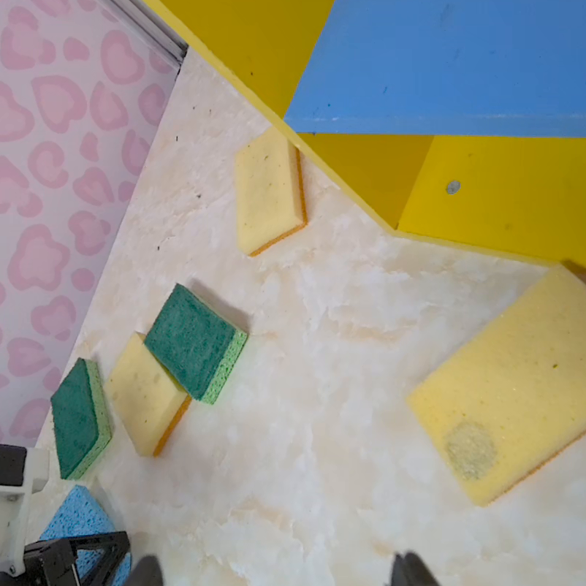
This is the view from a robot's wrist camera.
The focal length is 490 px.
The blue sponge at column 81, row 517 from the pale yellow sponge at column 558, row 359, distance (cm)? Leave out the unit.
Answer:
45.6
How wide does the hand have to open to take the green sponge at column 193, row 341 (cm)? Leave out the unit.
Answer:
7.1
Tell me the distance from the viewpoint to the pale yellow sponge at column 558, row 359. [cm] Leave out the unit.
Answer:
25.4
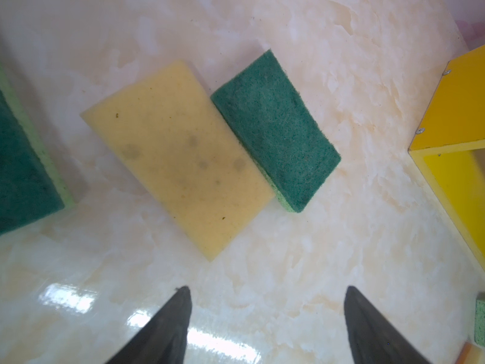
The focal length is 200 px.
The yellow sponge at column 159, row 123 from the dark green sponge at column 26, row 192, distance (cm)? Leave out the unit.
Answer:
7.3
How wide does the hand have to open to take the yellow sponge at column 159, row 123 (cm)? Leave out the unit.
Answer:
6.7
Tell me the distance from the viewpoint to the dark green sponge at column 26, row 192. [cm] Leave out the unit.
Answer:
10.5
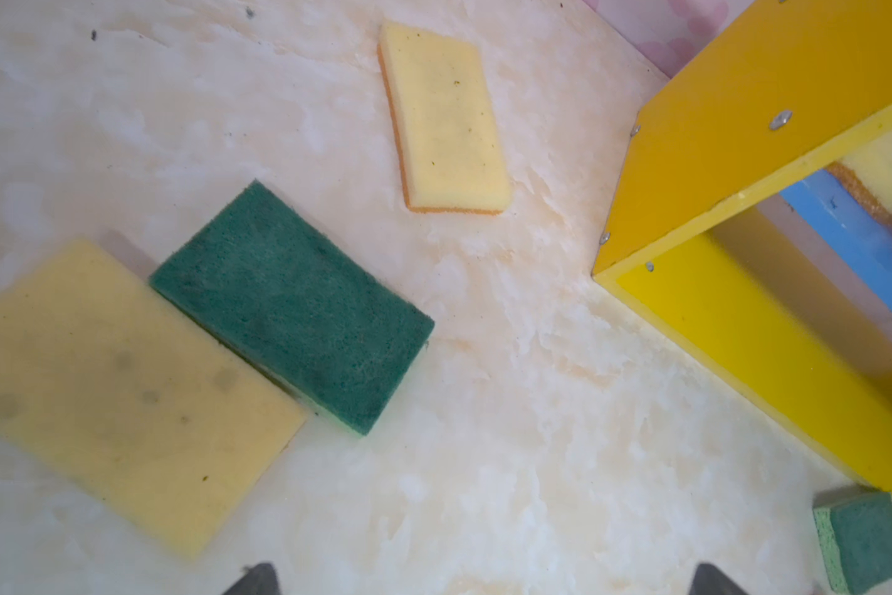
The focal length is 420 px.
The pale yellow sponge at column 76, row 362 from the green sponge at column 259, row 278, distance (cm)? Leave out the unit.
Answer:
7.3
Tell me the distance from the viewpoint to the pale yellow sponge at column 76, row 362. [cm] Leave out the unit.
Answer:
16.3
